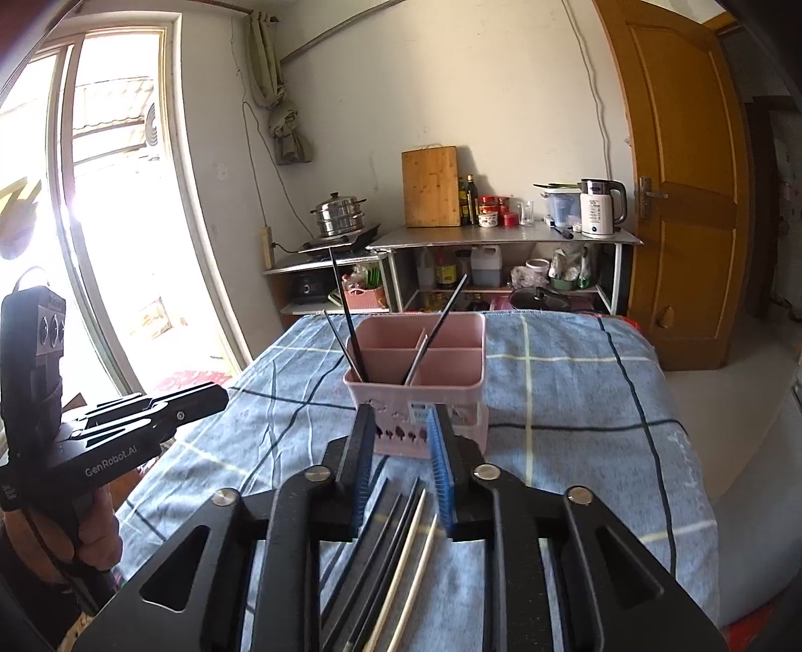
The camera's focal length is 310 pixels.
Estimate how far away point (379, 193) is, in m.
1.653
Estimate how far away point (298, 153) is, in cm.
157.3
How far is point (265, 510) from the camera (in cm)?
6.8
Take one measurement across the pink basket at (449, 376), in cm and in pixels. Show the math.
Physical size ≈ 17.1 cm
Edges: (413, 314), (417, 457)
Size in pixels = √((417 − 413)² + (457 − 314)²) = 143 px
